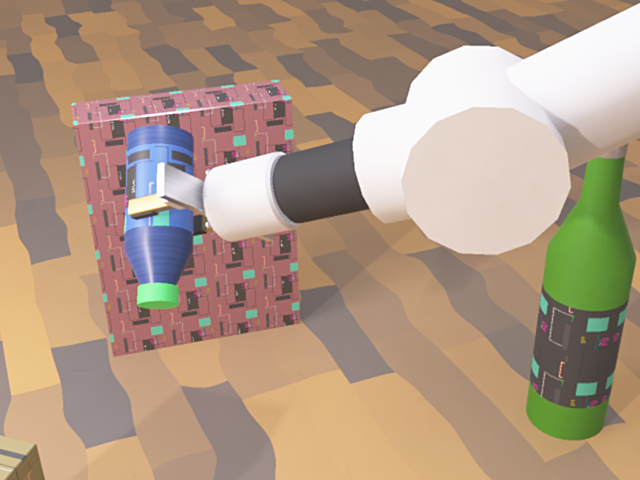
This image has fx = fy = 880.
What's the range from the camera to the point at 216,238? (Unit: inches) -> About 36.4 inches.
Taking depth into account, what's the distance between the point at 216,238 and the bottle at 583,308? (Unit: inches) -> About 14.9 inches.
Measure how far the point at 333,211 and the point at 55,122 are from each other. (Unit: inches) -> About 42.0 inches.
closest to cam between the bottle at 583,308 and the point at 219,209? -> The point at 219,209.
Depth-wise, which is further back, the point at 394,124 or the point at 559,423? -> The point at 559,423.
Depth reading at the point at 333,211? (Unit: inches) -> About 23.3 inches.
